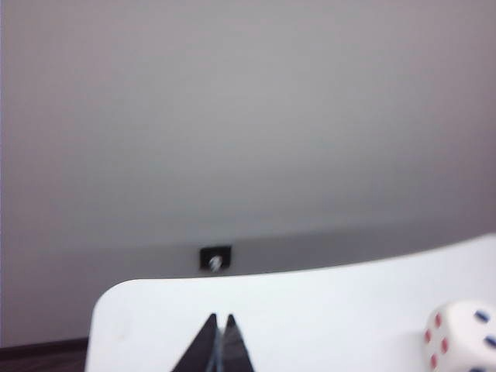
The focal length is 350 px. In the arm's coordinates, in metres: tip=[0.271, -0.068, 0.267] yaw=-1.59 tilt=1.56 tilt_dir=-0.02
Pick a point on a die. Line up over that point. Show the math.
Die: pixel (465, 337)
Going straight down, the gripper lands: below the image
Gap right in the image ≈ 0.237 m
Gap up in the image ≈ 0.181 m
Image right, in the arm's axes = (cos(yaw), sin(yaw)) = (cos(-1.59), sin(-1.59)) = (-0.019, -1.000)
Image up, in the arm's axes = (-sin(yaw), cos(yaw)) = (1.000, -0.019)
Move = gap right × image right + gap up × image up = 0.237 × (-0.019, -1.000) + 0.181 × (1.000, -0.019) = (0.176, -0.240) m
New position = tip + move = (0.271, -0.068) + (0.176, -0.240) = (0.447, -0.308) m
Distance to move = √(0.176² + (-0.240)²) = 0.298 m
Already lined up (within 0.02 m)? 0.298 ≥ 0.02, so no
